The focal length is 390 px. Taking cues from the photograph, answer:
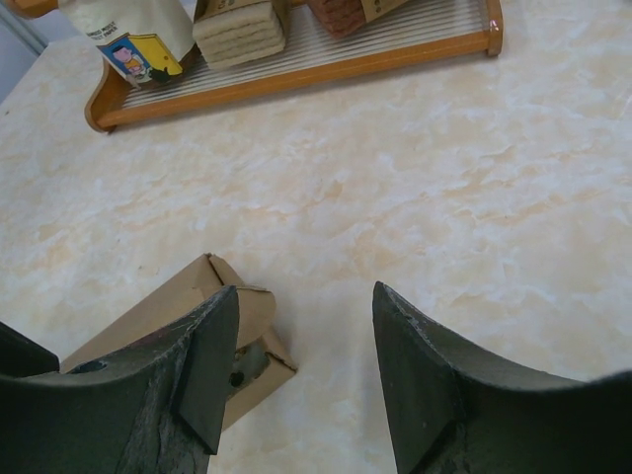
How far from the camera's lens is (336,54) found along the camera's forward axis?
438 millimetres

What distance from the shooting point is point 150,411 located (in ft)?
0.22

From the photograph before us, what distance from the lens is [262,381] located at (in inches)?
9.92

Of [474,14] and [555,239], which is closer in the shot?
[555,239]

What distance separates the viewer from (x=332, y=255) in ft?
1.02

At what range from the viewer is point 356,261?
0.30 meters

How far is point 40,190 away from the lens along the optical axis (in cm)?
50.3

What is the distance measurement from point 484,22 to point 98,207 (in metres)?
0.46

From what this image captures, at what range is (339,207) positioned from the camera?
0.33 metres

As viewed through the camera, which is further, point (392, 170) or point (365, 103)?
point (365, 103)

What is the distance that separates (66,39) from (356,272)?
0.83 metres

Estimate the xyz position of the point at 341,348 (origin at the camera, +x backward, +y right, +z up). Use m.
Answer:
(-0.270, 0.018, -0.075)

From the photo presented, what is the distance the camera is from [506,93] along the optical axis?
1.120 feet

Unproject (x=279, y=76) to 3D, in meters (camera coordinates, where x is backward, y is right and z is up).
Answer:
(-0.425, -0.040, 0.180)

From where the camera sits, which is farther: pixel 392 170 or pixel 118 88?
pixel 118 88

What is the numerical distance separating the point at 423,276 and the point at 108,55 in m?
0.46

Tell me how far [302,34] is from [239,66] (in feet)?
0.29

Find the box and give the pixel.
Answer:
[179, 290]
